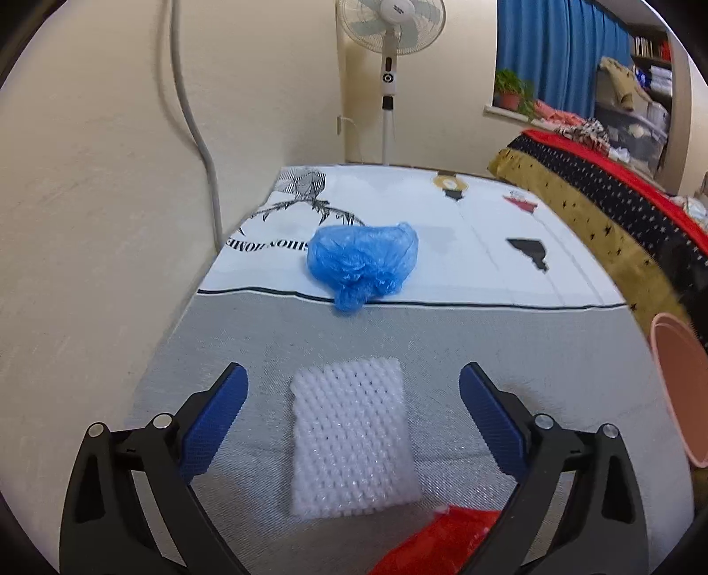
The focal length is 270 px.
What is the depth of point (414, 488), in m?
0.110
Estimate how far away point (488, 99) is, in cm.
106.2
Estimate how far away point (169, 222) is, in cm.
18.1
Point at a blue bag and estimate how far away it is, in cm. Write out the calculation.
Location: (365, 262)
Endpoints: (310, 270), (414, 265)
Apparent size = sqrt((414 - 310)^2 + (270 - 265)^2) = 104 px
True size: about 9.2 cm
Depth = focal length * true size / apparent size = 270 * 9.2 / 104 = 23.9 cm
